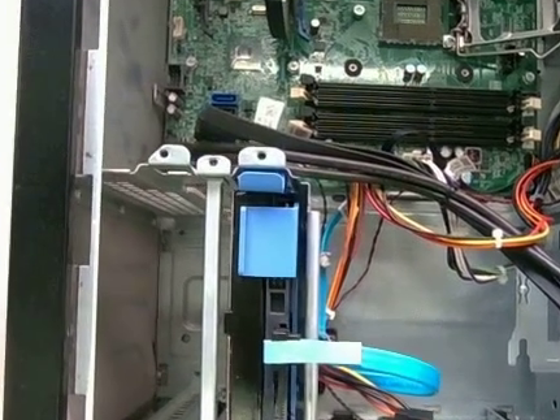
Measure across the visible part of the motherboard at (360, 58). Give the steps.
True size ≈ 24.4 cm
Endpoints: (169, 46), (537, 70)
Apparent size = √((537 − 169)² + (70 − 46)²) = 369 px
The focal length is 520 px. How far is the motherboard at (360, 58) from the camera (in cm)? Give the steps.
Depth = focal length × true size / apparent size = 520 × 24.4 / 369 = 34.4 cm
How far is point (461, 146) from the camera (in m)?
0.34
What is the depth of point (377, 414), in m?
0.34
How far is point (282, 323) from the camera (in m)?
0.20
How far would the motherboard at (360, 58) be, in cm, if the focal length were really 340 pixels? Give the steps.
Depth = focal length × true size / apparent size = 340 × 24.4 / 369 = 22.5 cm
